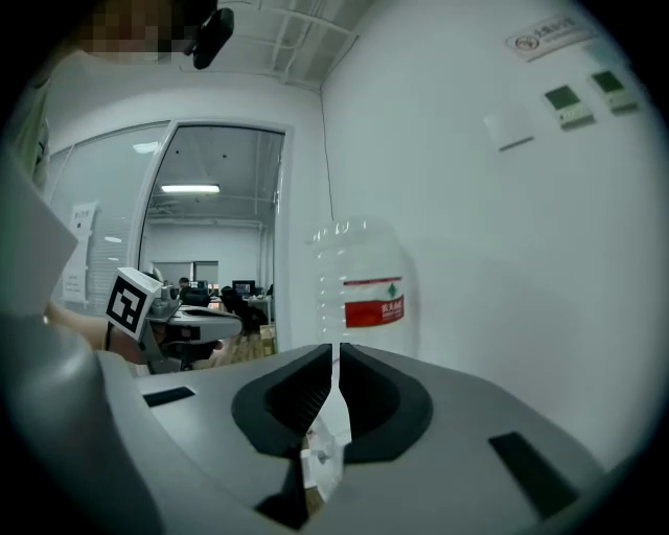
**Question:** how far between the spot at pixel [204, 240] and the bottle near [361, 299]
**Answer:** about 513 centimetres

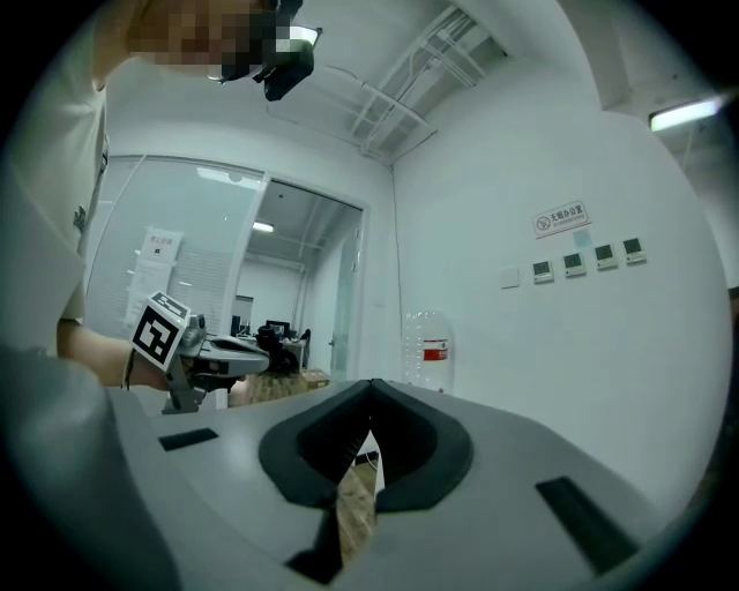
**Question:** how far between the spot at pixel [490, 230] and the spot at pixel [214, 241]
**Answer:** about 176 centimetres

